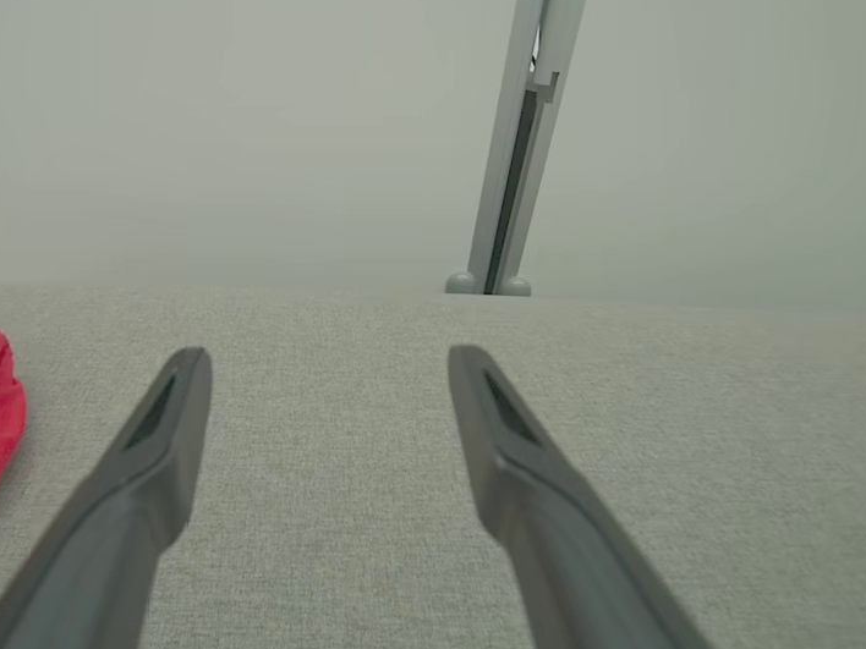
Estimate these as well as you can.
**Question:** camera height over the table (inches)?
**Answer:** 8.5

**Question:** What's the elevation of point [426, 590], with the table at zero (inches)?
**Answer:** 0.0

